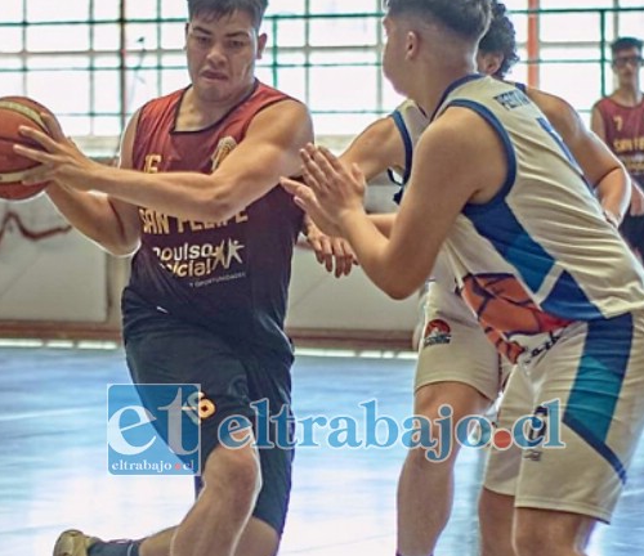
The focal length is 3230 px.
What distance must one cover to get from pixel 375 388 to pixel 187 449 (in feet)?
44.6

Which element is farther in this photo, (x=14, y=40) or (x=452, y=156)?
(x=14, y=40)

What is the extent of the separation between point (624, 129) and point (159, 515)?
9041 mm

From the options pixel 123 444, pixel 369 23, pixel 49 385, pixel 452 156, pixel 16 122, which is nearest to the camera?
pixel 452 156

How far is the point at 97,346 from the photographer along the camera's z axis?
2831 centimetres

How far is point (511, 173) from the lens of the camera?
22.6 feet

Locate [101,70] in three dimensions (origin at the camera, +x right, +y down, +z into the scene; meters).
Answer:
(-2.13, -2.01, 31.15)

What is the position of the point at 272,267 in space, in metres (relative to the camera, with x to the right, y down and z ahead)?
(-0.13, -0.03, 8.52)

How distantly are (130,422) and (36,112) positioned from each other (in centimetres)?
1033

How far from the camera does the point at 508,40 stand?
377 inches

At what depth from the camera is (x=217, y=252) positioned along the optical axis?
844 centimetres

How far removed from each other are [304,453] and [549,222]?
31.7ft

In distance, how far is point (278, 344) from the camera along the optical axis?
28.1 feet

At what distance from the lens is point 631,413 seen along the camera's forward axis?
6.87 meters

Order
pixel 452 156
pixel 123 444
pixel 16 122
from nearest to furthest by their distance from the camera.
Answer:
pixel 452 156, pixel 16 122, pixel 123 444

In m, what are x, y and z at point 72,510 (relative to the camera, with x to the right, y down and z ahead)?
(-1.02, 0.95, 13.18)

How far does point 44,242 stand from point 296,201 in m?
23.1

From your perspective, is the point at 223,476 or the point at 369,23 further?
the point at 369,23

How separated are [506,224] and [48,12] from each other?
84.5 ft

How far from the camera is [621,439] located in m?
6.84

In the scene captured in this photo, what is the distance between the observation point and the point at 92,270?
29907mm

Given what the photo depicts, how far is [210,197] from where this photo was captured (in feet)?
26.3

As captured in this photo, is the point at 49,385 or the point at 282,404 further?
the point at 49,385
